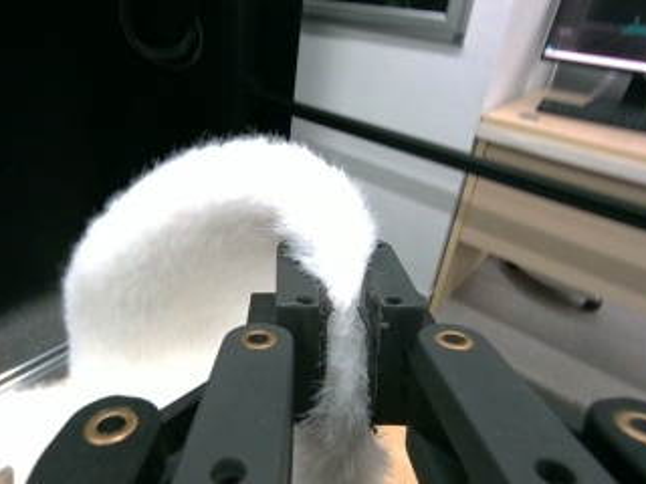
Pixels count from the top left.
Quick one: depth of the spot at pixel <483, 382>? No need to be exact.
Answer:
6 cm.
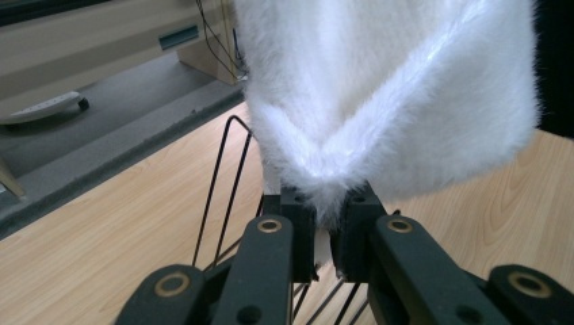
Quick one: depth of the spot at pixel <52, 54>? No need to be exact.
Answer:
107 cm.
